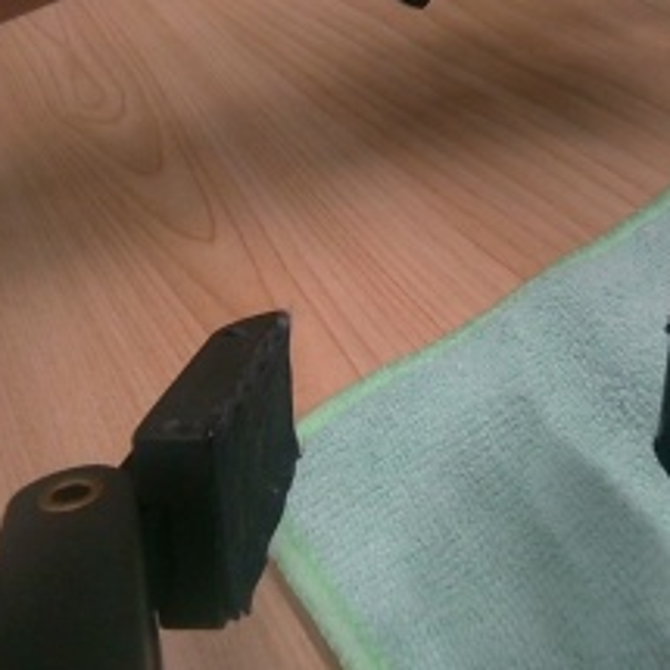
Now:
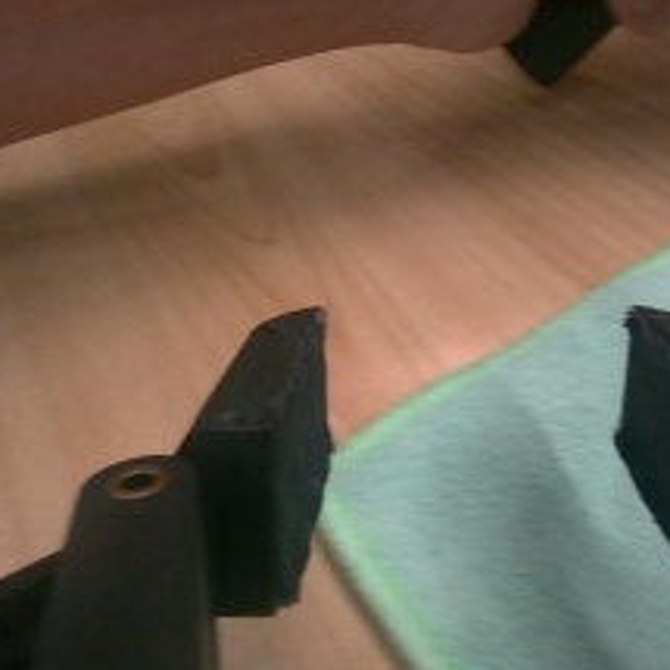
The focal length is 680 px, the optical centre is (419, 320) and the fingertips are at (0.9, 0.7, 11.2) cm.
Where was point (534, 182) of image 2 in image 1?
[474, 173]
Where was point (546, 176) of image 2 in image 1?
[487, 167]
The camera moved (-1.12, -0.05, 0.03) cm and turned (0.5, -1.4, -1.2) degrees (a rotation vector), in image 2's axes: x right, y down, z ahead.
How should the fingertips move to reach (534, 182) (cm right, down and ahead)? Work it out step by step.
Same point in image 1: (474, 173)
Lens distortion: small
Without the rotation = (474, 173) rotated by (-0.5, 1.4, 1.2) degrees = (494, 180)
Shift in x = 494 - 534 = -40 px
Pixels from centre = 494 - 419 = 75 px
Depth = (focal length · move right - pixels from centre · move ahead) / shift = (680 · (-1.12) - 75 · 0.03) / (-40) = (-761.6 - 2.25) / (-40) = -763.85 / (-40) = 19.1 cm
Right of the camera = (x - centre x) · depth / focal length = (534 - 419) · 19.1 / 680 = 3.2 cm
Down from the camera = (y - centre y) · depth / focal length = (182 - 320) · 19.1 / 680 = -3.9 cm
From the fingertips = (right, down, depth) - fingertips = (3.2, -3.9, 19.1) - (0.9, 0.7, 11.2) = (2.3, -4.6, 7.9) cm
Between the fingers? no
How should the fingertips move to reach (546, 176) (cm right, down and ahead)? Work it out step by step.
Same point in image 1: (487, 167)
Lens distortion: small
Without the rotation = (487, 167) rotated by (-0.5, 1.4, 1.2) degrees = (507, 174)
Shift in x = 507 - 546 = -39 px
Pixels from centre = 507 - 419 = 88 px
Depth = (focal length · move right - pixels from centre · move ahead) / shift = (680 · (-1.12) - 88 · 0.03) / (-39) = (-761.6 - 2.64) / (-39) = -764.24 / (-39) = 19.6 cm
Right of the camera = (x - centre x) · depth / focal length = (546 - 419) · 19.6 / 680 = 3.7 cm
Down from the camera = (y - centre y) · depth / focal length = (176 - 320) · 19.6 / 680 = -4.2 cm
From the fingertips = (right, down, depth) - fingertips = (3.7, -4.2, 19.6) - (0.9, 0.7, 11.2) = (2.8, -4.9, 8.4) cm
Between the fingers? no
